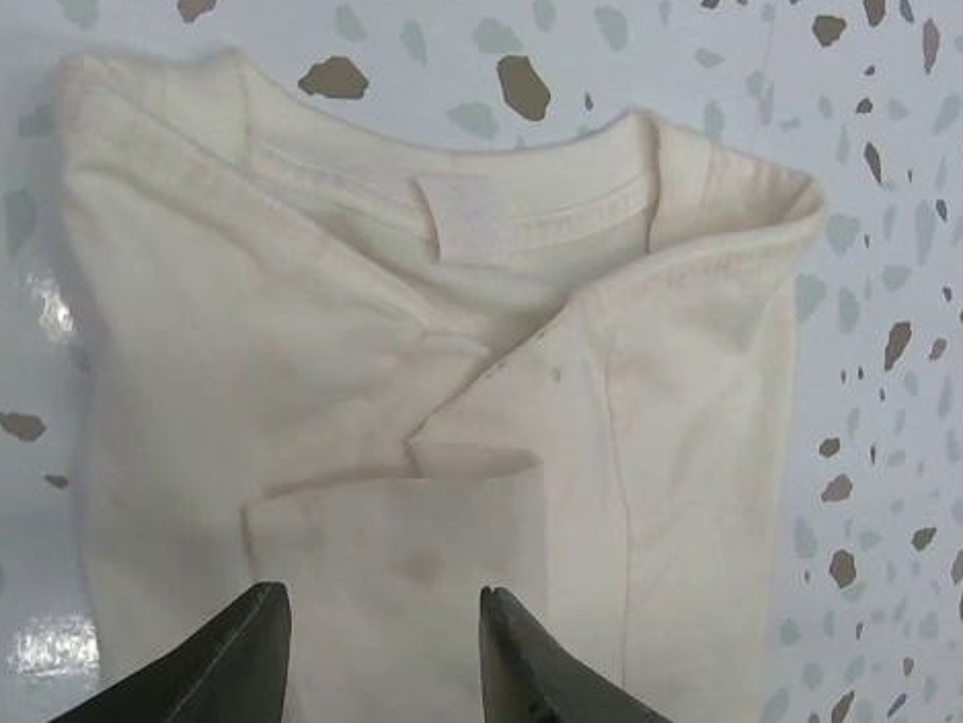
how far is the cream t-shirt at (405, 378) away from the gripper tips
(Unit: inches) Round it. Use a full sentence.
The cream t-shirt at (405, 378) is located 4 inches from the end effector's fingertips.
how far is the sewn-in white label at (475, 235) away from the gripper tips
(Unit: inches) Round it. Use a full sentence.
The sewn-in white label at (475, 235) is located 5 inches from the end effector's fingertips.
